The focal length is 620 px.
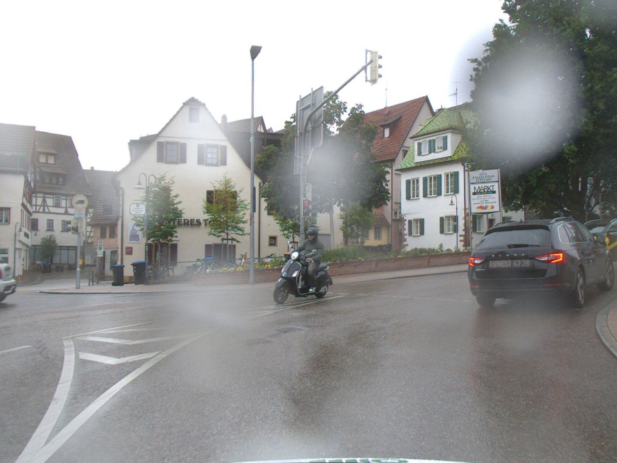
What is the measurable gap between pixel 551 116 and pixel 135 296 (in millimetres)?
21560

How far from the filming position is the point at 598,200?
32472 millimetres

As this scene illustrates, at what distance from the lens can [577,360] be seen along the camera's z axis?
6.75 m

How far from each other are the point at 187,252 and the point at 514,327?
1266 inches

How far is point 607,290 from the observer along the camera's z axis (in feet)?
39.8

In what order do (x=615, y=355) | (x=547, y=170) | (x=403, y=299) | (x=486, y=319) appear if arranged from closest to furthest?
(x=615, y=355) → (x=486, y=319) → (x=403, y=299) → (x=547, y=170)

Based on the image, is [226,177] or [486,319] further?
[226,177]

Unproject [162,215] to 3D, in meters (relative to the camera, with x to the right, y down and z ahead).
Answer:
(-8.50, -0.90, 36.55)

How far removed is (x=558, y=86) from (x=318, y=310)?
24.6 m

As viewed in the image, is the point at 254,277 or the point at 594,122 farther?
the point at 594,122

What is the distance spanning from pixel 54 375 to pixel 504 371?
666cm

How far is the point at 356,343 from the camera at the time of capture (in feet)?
27.0

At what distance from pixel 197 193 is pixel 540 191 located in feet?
68.1

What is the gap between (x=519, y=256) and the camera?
9.76 m

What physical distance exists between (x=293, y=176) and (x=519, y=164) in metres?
13.0

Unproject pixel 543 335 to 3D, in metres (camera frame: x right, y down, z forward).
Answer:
(3.09, 1.30, 8.10)

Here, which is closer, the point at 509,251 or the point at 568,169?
the point at 509,251

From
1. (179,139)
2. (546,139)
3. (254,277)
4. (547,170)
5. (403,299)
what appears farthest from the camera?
(179,139)

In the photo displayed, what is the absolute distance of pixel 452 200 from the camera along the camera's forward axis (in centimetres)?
4748

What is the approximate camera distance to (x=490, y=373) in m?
9.97

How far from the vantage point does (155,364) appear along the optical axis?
283 inches

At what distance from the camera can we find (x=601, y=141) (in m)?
28.8

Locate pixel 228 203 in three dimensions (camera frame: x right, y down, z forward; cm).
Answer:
(-479, -158, 3752)
